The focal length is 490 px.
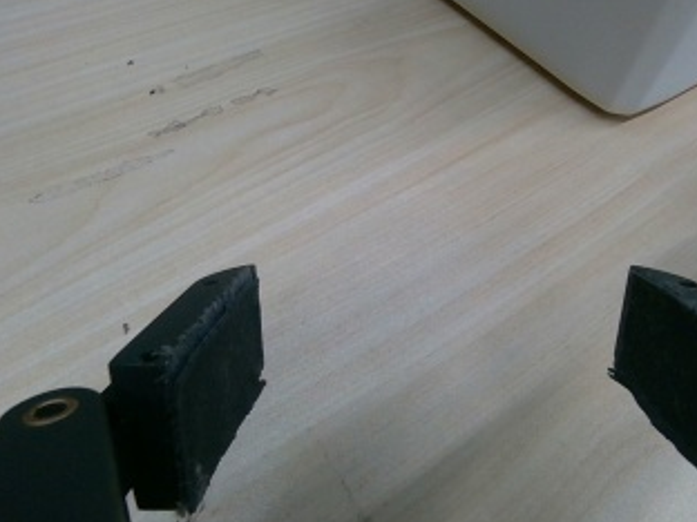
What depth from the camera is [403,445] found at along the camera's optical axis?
0.419 ft

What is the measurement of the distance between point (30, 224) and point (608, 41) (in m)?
0.21

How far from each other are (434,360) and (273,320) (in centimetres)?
5.0

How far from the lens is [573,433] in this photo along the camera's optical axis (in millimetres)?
126

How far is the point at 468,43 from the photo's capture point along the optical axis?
21.9 centimetres

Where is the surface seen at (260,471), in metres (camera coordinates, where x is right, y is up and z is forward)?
(-0.022, -0.054, 0.127)

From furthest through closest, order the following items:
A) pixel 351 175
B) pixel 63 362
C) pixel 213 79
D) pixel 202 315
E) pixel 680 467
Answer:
pixel 213 79
pixel 351 175
pixel 63 362
pixel 680 467
pixel 202 315

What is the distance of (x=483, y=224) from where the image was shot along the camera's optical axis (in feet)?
0.54

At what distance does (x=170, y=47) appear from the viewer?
22.2 cm

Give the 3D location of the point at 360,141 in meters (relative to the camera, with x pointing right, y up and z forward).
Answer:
(0.005, 0.046, 0.188)

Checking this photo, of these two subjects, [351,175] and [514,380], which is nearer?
[514,380]

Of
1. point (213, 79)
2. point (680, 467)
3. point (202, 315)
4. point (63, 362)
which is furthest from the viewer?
point (213, 79)

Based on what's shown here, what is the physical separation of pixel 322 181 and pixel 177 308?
0.10m

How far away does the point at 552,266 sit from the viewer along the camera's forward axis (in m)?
0.15

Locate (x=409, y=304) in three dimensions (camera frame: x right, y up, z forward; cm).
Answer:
(1.9, -1.4, 15.0)

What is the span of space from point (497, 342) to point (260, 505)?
78mm

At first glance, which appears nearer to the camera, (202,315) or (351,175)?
(202,315)

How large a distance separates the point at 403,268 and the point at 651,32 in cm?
11.5

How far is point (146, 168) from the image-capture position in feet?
0.60

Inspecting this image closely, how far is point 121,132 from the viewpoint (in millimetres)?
194

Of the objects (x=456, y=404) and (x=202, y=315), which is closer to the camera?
(x=202, y=315)

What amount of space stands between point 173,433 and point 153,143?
0.486 ft

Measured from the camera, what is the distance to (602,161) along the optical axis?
0.586 feet
